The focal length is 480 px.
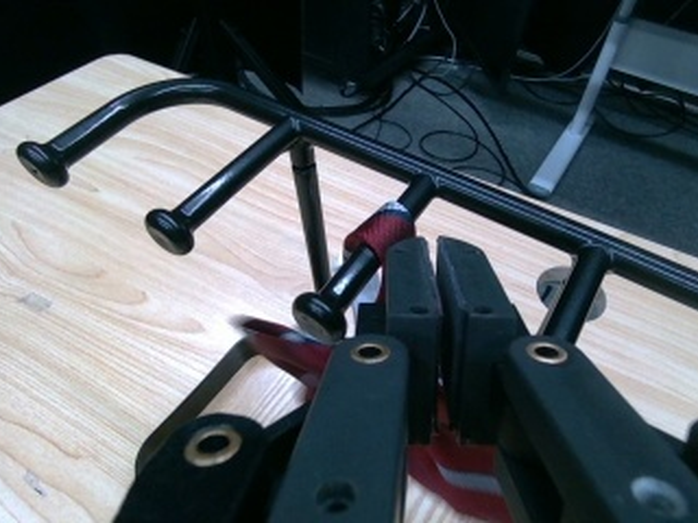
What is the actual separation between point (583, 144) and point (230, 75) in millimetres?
1159

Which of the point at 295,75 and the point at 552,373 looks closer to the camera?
the point at 552,373

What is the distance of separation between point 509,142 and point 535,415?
5.187 ft

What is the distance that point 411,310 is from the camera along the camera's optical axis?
3.14 inches

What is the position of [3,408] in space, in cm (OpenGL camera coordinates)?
(-19.7, -8.4, -28.9)

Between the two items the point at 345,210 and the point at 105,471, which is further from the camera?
the point at 345,210

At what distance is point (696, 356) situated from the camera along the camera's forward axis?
0.960 ft

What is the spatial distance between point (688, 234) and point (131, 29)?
61.42 inches

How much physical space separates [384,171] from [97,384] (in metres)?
0.251

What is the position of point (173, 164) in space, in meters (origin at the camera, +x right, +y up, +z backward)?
(-0.152, 0.085, -0.430)

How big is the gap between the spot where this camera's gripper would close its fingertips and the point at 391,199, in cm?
29.2

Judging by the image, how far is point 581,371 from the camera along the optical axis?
6.3cm

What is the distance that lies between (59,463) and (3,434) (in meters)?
0.040

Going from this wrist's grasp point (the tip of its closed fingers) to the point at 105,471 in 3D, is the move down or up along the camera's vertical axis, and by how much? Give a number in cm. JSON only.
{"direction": "down", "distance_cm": 10.5}

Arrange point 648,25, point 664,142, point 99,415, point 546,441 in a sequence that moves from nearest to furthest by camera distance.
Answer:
point 546,441 < point 99,415 < point 648,25 < point 664,142

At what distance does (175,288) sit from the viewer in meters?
0.341

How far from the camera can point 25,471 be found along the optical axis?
26.5cm

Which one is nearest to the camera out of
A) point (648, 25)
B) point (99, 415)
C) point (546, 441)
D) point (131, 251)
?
point (546, 441)

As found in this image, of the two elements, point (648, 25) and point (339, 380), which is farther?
point (648, 25)

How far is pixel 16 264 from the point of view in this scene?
359mm

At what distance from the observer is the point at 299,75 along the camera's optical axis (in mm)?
1601

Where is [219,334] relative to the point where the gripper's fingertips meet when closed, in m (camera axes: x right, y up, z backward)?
(-0.102, -0.041, -0.205)

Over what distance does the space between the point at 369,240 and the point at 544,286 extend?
0.279 metres

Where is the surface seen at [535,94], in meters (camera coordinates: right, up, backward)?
(0.688, 0.615, -1.685)

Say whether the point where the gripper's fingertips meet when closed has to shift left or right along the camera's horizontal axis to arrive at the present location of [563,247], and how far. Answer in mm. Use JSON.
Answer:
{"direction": "right", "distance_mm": 32}

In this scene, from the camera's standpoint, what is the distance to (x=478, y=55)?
5.526 feet

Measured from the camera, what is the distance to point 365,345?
73 millimetres
